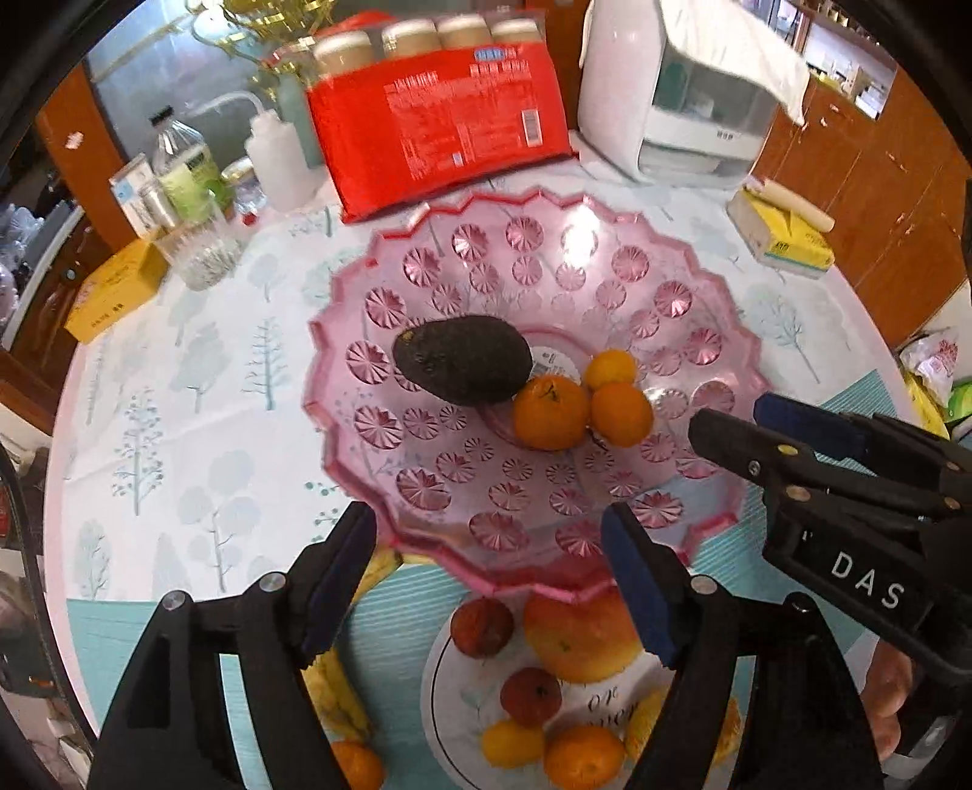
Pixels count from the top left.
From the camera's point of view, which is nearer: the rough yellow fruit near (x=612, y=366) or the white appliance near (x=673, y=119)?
rough yellow fruit
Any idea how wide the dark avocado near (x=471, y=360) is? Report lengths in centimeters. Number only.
5.0
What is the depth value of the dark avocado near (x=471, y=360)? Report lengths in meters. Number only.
0.200
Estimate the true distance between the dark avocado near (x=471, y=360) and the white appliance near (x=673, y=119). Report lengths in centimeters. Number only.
36.7
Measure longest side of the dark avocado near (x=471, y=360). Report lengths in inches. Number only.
2.9
